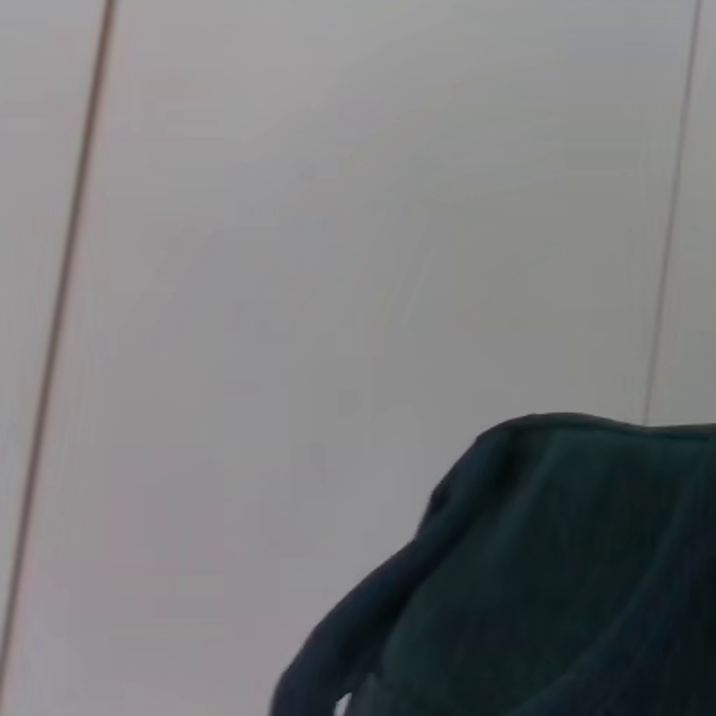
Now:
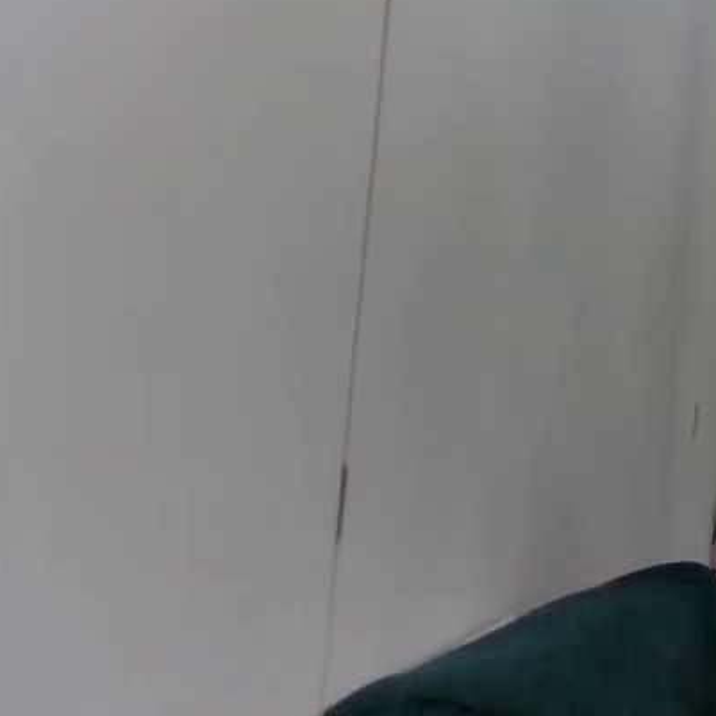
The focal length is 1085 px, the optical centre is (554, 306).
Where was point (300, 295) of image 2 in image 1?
[608, 297]
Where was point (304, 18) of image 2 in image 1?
[618, 62]
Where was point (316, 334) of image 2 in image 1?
[621, 334]
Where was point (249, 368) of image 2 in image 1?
[562, 354]
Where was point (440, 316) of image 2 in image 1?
out of view
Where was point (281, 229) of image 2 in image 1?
[593, 238]
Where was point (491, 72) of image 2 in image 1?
out of view
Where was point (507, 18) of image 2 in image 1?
out of view
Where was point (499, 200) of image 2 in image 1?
out of view
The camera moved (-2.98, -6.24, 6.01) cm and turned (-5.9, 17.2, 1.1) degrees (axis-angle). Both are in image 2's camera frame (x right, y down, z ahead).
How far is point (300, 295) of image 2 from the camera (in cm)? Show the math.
Match in image 1: (608, 297)
Lens distortion: small
Without the rotation = (608, 297) rotated by (5.9, -17.2, -1.1) degrees = (274, 184)
Disparity in y = 184 - 295 = -111 px
Pixels from centre = 184 - 306 = -122 px
Depth = (focal length * move down - pixels from centre * move ahead) / disparity = (1085 * (-6.24) - (-122) * 6.01) / (-111) = (-6770.4 - (-733.22)) / (-111) = -6037.18 / (-111) = 54.4 cm
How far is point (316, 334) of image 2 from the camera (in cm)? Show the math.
Match in image 1: (621, 334)
Lens distortion: small
Without the rotation = (621, 334) rotated by (5.9, -17.2, -1.1) degrees = (289, 222)
Disparity in y = 222 - 334 = -112 px
Pixels from centre = 222 - 306 = -84 px
Depth = (focal length * move down - pixels from centre * move ahead) / disparity = (1085 * (-6.24) - (-84) * 6.01) / (-112) = (-6770.4 - (-504.84)) / (-112) = -6265.56 / (-112) = 55.9 cm
